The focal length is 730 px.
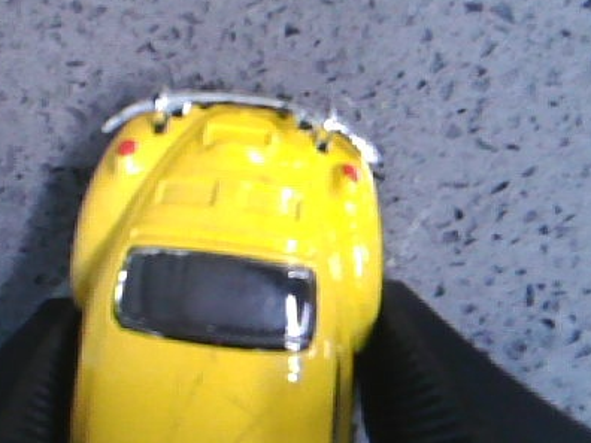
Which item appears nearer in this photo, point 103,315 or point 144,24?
point 103,315

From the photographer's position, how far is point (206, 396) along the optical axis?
3.65 inches

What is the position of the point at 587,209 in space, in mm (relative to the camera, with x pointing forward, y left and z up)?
(124, -47, 2)

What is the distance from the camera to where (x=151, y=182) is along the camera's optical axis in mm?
100

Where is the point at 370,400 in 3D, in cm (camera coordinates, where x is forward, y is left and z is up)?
(11.4, -1.1, -2.6)

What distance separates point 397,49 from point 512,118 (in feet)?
0.070

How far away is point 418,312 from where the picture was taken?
0.106 m

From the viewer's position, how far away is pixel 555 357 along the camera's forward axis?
134 mm

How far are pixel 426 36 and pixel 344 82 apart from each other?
1.5 cm

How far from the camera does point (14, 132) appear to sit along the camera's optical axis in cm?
12.3

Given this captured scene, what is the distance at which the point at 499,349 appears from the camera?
0.438 ft

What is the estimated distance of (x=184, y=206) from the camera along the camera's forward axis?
9.7 cm

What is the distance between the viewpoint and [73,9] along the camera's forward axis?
0.115 meters

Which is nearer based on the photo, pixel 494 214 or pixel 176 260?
pixel 176 260

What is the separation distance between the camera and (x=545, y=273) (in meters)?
0.128

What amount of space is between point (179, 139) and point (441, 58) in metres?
0.044

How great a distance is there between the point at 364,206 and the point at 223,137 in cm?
2.3

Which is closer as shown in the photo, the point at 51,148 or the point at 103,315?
the point at 103,315

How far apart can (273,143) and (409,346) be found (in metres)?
0.033

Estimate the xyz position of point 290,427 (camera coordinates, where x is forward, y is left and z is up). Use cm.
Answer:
(9.5, 0.1, -2.6)
